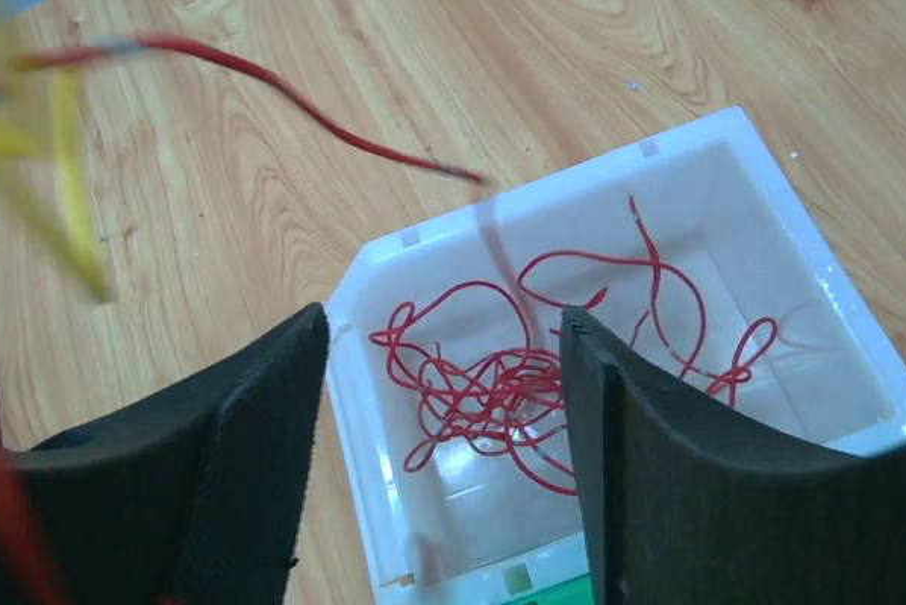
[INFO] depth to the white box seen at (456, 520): 26.0 cm
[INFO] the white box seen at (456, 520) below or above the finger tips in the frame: below
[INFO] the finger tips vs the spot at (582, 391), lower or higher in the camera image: higher
